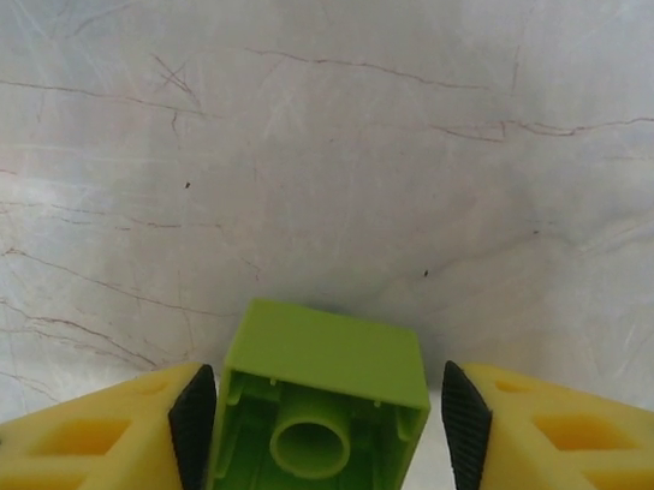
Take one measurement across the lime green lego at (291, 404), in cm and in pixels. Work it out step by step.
Real size ≈ 3.1 cm
Edges: (219, 395), (424, 423)
Size in pixels = √((424 - 219)² + (423 - 395)²) = 207 px
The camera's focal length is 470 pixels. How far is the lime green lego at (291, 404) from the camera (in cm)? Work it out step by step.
Depth = focal length · real size / size in pixels = 470 · 3.1 / 207 = 7.0 cm
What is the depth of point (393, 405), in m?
0.076
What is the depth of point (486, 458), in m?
0.071
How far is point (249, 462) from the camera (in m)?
0.083
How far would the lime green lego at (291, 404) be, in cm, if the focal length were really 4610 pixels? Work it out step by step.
Depth = focal length · real size / size in pixels = 4610 · 3.1 / 207 = 69.0 cm
